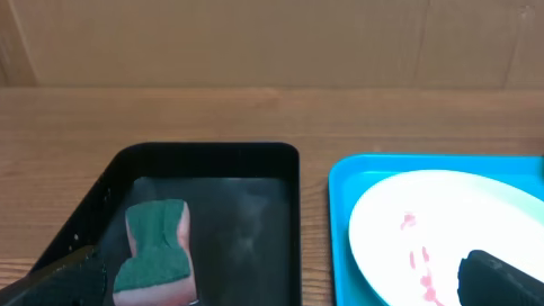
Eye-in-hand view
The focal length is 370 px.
> If I'm looking through this camera, how far away is the light blue plate at column 508, row 228? Measure in cm. Roughly is fine. Leave out the unit.
32
> Is the spot at column 471, row 305 more remote from the camera than the spot at column 446, row 37?
no
> How far is the spot at column 159, row 15 to the light blue plate at column 508, row 228? Measure in cm. Roughly is fine. Leave out the unit.
55
> Give the depth of the spot at column 431, row 225 relative to the camera. Measure in cm. Roughly is fine. Leave out the unit.
33
